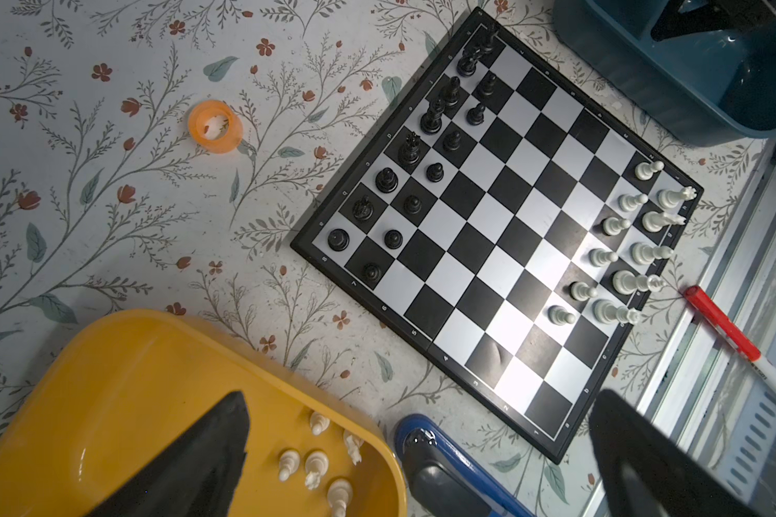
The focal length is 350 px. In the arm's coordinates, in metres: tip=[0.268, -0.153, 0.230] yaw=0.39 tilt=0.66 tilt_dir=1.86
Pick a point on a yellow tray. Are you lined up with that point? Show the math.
Yellow tray: pixel (146, 369)
Where the gripper would land if lowered straight down: (397, 324)
Error right in the image ≈ -0.199 m
Error up in the image ≈ -0.029 m
Image right, in the arm's axes = (cos(yaw), sin(yaw)) = (cos(0.39), sin(0.39)) = (0.925, 0.380)
Image up, in the arm's axes = (-sin(yaw), cos(yaw)) = (-0.380, 0.925)
Move = error right × image right + error up × image up = -0.199 × (0.925, 0.380) + (-0.029) × (-0.380, 0.925) = (-0.173, -0.102) m
Target = tip + move = (0.268, -0.153) + (-0.173, -0.102) = (0.095, -0.255) m
Distance to move = √((-0.173)² + (-0.102)²) = 0.201 m
Lined up (within 0.02 m)? 0.201 ≥ 0.02, so no
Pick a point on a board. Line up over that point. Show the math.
Board: pixel (503, 233)
Where the gripper would land if lowered straight down: (397, 324)
Error right in the image ≈ 0.095 m
Error up in the image ≈ 0.072 m
Image right, in the arm's axes = (cos(yaw), sin(yaw)) = (cos(0.39), sin(0.39)) = (0.925, 0.380)
Image up, in the arm's axes = (-sin(yaw), cos(yaw)) = (-0.380, 0.925)
Move = error right × image right + error up × image up = 0.095 × (0.925, 0.380) + 0.072 × (-0.380, 0.925) = (0.061, 0.103) m
Target = tip + move = (0.268, -0.153) + (0.061, 0.103) = (0.329, -0.050) m
Distance to move = √(0.061² + 0.103²) = 0.120 m
Already lined up (within 0.02 m)? 0.120 ≥ 0.02, so no
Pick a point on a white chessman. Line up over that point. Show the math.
White chessman: pixel (669, 198)
Where the gripper would land if lowered straight down: (397, 324)
Error right in the image ≈ 0.256 m
Error up in the image ≈ 0.102 m
Image right, in the arm's axes = (cos(yaw), sin(yaw)) = (cos(0.39), sin(0.39)) = (0.925, 0.380)
Image up, in the arm's axes = (-sin(yaw), cos(yaw)) = (-0.380, 0.925)
Move = error right × image right + error up × image up = 0.256 × (0.925, 0.380) + 0.102 × (-0.380, 0.925) = (0.198, 0.192) m
Target = tip + move = (0.268, -0.153) + (0.198, 0.192) = (0.466, 0.039) m
Distance to move = √(0.198² + 0.192²) = 0.276 m
Already lined up (within 0.02 m)? 0.276 ≥ 0.02, so no
